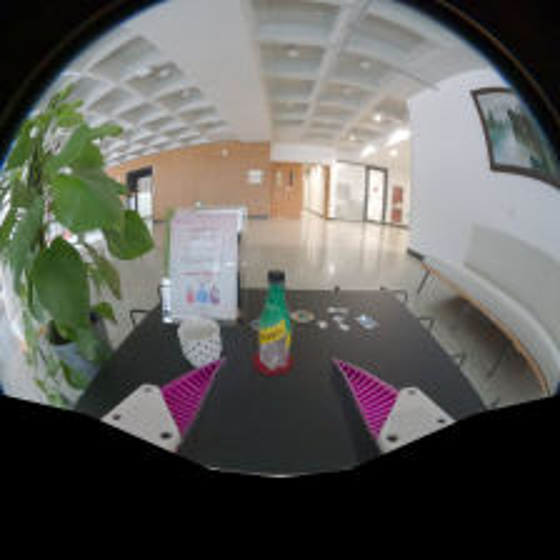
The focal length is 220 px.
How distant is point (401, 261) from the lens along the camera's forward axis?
298.3 centimetres

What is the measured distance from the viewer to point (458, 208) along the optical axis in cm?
191.8

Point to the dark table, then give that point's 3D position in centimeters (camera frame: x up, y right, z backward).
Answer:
(276, 413), at (-23.5, -0.7, -33.0)

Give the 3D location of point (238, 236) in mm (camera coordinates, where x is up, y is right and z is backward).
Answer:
(119, -115, -591)

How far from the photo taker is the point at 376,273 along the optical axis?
2.444m

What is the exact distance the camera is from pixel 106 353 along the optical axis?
47.0 cm

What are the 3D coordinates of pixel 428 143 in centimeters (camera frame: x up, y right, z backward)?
(207.5, 227.2, -222.1)

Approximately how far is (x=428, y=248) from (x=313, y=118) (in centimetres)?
423.3

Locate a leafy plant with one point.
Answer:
[56,226]

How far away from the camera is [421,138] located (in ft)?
7.786

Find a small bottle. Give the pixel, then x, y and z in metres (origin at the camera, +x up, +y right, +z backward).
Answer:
[273,326], at (-0.085, -0.012, -0.390)

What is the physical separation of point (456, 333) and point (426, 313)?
355 millimetres

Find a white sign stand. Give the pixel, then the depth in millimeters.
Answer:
[206, 261], 582 millimeters

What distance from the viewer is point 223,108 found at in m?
3.515

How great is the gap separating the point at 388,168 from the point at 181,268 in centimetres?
709.6

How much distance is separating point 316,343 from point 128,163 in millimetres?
8914

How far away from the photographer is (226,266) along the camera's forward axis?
1.935 ft

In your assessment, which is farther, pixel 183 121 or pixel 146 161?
pixel 146 161

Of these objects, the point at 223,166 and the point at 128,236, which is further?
the point at 223,166

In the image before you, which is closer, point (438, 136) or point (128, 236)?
point (128, 236)

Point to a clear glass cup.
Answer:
[198, 338]

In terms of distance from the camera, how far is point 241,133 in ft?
17.320
